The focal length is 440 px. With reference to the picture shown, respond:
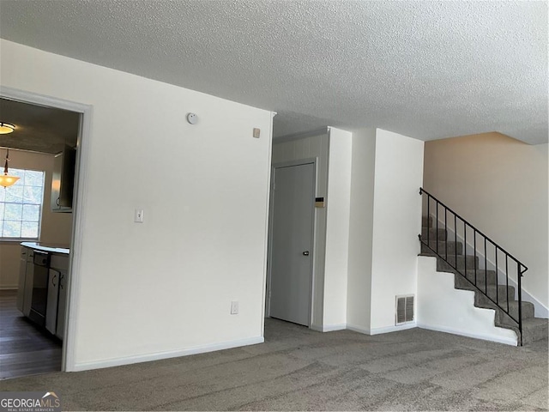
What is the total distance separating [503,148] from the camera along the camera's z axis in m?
5.83

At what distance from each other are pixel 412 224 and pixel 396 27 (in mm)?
3386

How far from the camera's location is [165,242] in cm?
375

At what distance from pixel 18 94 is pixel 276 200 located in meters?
3.33

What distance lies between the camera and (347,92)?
3.84 meters

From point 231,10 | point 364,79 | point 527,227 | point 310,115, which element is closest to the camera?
point 231,10

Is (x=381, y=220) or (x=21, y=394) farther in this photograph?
(x=381, y=220)

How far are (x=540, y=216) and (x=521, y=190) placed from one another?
40cm

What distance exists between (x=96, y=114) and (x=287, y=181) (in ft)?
9.03

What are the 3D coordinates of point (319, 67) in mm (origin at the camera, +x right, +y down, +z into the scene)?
(332, -1021, 3279)

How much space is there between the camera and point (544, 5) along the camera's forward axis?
230cm

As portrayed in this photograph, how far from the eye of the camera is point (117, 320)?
11.4 ft

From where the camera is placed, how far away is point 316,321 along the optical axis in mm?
5094

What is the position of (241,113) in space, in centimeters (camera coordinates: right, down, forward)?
(-32, -89, 429)

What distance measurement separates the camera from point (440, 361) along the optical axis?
3865 mm

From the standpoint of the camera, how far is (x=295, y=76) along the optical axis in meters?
3.50

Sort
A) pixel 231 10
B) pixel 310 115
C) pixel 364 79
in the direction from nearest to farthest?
pixel 231 10
pixel 364 79
pixel 310 115

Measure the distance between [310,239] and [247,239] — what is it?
121 centimetres

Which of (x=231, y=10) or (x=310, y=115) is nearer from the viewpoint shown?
(x=231, y=10)

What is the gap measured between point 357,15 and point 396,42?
0.45 m

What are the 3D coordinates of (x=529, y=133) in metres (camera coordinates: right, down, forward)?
(2.89, -0.82, 5.03)

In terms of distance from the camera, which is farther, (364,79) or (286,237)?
(286,237)

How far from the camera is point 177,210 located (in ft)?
12.6
